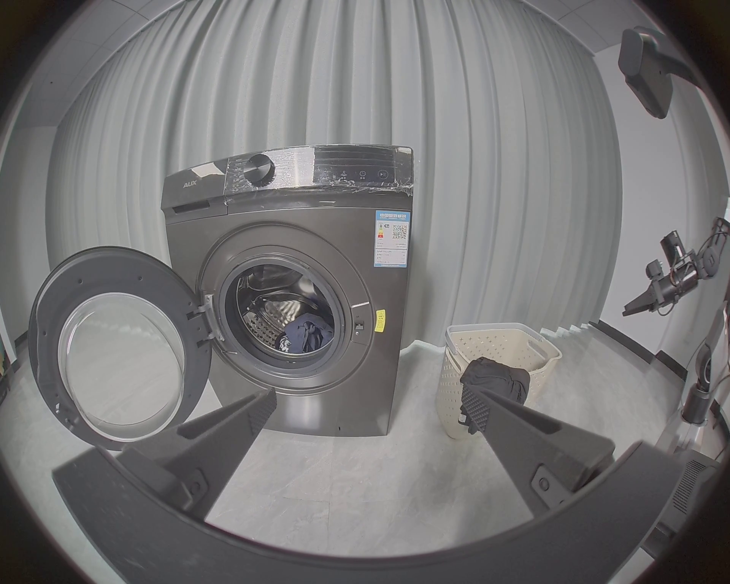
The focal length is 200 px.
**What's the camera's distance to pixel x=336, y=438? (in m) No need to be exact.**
0.59m.

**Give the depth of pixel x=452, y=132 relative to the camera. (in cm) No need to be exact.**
75cm.

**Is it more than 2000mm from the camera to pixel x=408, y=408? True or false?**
False.

